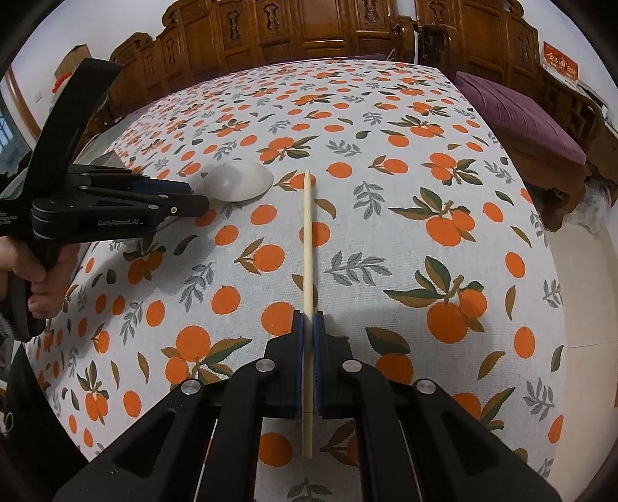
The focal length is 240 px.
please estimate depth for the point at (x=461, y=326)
The depth is 115 mm.
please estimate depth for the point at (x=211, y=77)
The depth is 1004 mm.
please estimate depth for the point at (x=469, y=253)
The depth is 136 mm.
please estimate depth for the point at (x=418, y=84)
The depth is 300 mm.
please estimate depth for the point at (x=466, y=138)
The depth is 203 mm.
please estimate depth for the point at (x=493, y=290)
The depth is 120 mm.
